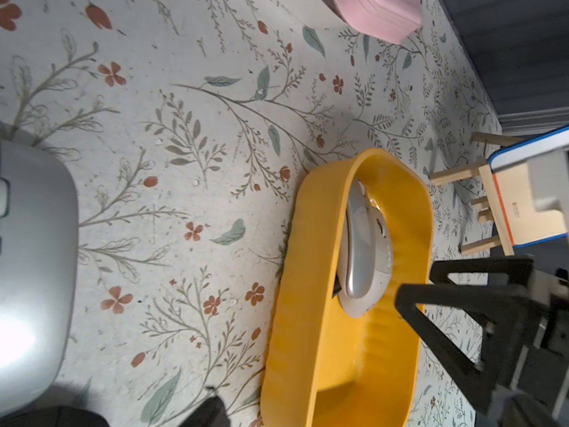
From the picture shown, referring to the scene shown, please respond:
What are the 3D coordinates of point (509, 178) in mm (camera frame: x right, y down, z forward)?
(313, -46, 424)

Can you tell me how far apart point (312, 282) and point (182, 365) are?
0.095m

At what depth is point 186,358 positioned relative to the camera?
23.9 cm

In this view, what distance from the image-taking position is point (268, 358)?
272 mm

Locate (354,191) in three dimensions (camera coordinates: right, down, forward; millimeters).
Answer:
(59, -17, 279)

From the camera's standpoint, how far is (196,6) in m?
0.237

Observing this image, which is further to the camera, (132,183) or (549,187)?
(132,183)

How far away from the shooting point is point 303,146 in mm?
303

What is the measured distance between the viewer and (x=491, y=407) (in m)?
0.158

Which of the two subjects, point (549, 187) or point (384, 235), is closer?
point (549, 187)

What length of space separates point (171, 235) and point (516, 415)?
0.202 m

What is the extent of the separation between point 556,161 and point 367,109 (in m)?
0.229

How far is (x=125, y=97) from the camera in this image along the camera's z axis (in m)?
0.212

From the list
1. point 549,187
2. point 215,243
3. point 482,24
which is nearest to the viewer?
point 549,187

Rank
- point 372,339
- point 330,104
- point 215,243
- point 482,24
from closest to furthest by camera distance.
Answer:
point 215,243
point 330,104
point 372,339
point 482,24

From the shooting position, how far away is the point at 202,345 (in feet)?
0.809

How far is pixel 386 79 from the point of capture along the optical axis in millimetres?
388

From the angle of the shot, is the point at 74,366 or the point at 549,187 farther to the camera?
the point at 74,366

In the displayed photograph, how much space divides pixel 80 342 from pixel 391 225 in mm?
280

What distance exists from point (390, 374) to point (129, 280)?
0.257 m

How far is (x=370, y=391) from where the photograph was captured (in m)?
0.343

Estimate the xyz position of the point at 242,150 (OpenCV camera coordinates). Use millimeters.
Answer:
(-27, -42, 262)

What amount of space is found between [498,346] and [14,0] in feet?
0.889
